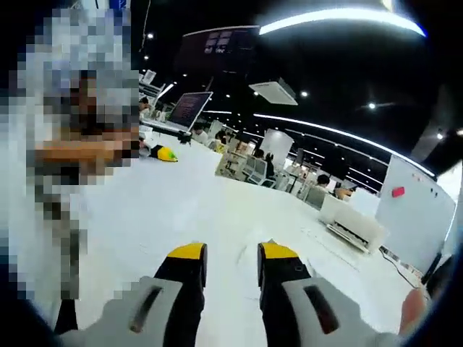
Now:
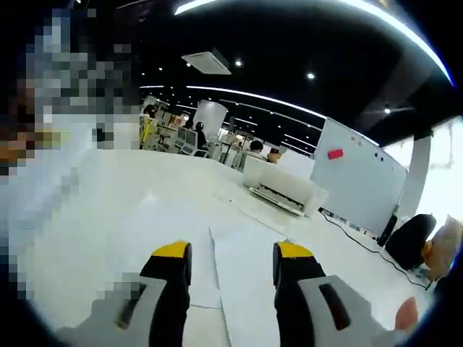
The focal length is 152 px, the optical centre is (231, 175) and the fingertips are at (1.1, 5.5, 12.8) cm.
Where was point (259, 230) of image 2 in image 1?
[338, 264]
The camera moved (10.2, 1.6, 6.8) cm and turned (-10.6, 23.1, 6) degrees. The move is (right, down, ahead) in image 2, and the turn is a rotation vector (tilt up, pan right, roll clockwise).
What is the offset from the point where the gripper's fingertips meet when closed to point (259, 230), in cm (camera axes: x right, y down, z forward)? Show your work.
In image 1: (338, 264)
Lens distortion: too large to triangulate
Depth by eye ≈ 35.9 cm
Right of the camera ≈ 6.9 cm
Down from the camera ≈ 13.8 cm
Offset = (right, down, depth) − fingertips = (6.9, 13.8, 35.9) − (1.1, 5.5, 12.8) = (5.8, 8.3, 23.1) cm
Between the fingers? no
